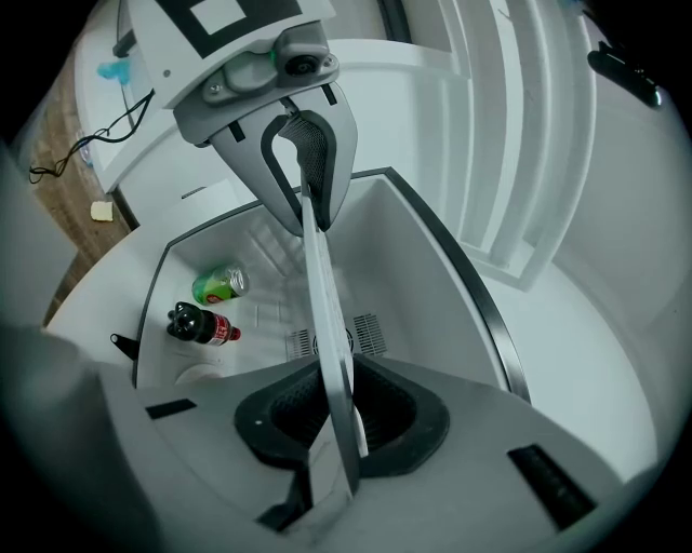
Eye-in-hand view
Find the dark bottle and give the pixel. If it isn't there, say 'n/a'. (x=201, y=324)
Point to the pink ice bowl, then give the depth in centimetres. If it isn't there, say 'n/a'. n/a
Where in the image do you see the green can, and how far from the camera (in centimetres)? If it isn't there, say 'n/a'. (x=217, y=285), 27 centimetres
